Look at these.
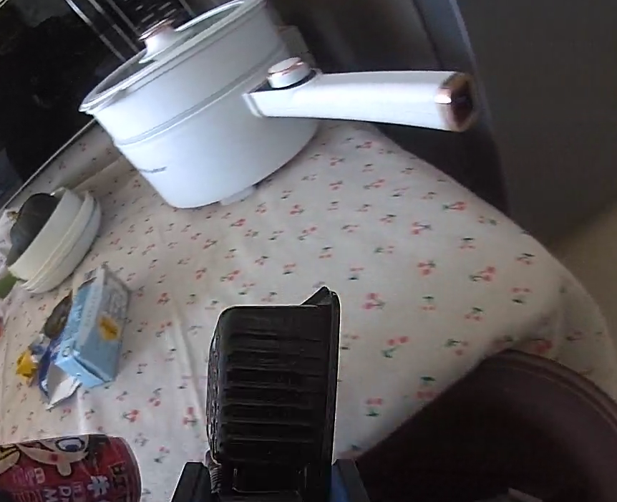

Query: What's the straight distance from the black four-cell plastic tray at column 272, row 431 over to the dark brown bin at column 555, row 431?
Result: 9.4 inches.
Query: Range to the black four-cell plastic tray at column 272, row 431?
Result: 4.3 inches.
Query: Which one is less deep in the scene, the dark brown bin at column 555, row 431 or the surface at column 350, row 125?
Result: The dark brown bin at column 555, row 431.
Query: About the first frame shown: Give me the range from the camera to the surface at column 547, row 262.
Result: 10.4 inches.
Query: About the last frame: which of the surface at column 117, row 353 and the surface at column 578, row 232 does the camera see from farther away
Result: The surface at column 578, row 232.
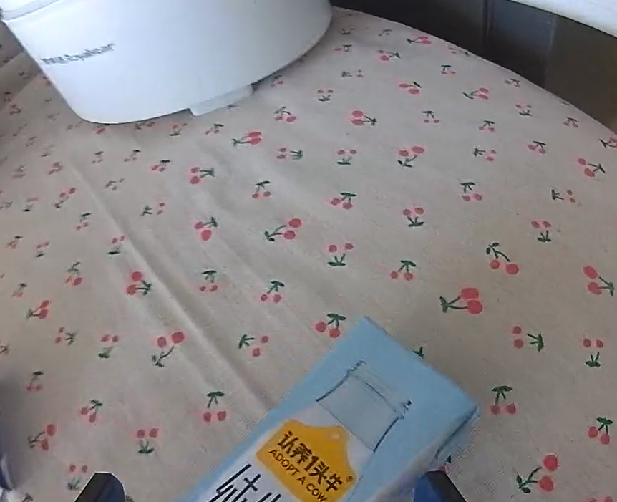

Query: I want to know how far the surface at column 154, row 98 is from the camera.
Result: 10.0 inches.
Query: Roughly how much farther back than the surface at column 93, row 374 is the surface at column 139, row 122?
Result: 4.3 inches.
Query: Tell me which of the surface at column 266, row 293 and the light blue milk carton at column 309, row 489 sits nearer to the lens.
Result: The light blue milk carton at column 309, row 489.
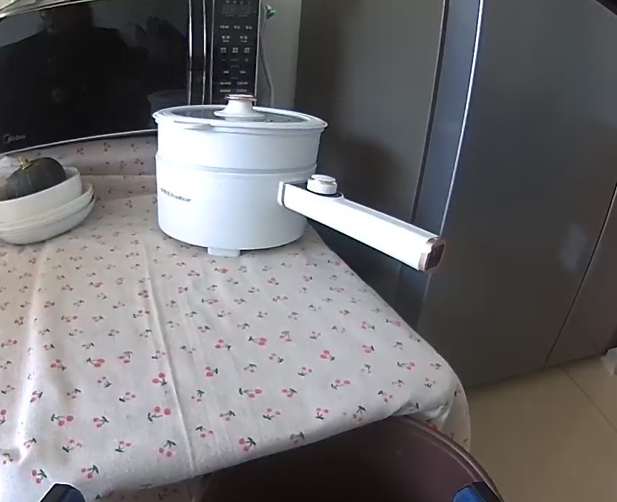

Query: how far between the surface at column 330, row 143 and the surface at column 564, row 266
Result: 20.1 inches.
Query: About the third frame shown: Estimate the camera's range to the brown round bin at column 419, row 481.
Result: 14.8 inches.
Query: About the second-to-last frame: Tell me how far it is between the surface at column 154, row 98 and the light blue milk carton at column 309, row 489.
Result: 9.4 inches.
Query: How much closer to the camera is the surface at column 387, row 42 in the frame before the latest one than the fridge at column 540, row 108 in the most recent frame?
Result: 9.8 inches.
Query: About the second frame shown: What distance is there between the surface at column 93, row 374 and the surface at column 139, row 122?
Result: 7.4 inches.
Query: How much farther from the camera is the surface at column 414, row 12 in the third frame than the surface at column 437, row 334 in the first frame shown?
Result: 12.4 inches.
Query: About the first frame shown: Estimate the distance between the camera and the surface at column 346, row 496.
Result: 3.5 inches.
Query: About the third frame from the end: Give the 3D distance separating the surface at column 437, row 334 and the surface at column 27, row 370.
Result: 15.6 inches.
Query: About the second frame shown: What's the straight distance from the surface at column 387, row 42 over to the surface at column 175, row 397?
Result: 10.8 inches.
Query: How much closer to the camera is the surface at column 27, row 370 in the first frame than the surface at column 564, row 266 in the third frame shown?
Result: 13.7 inches.
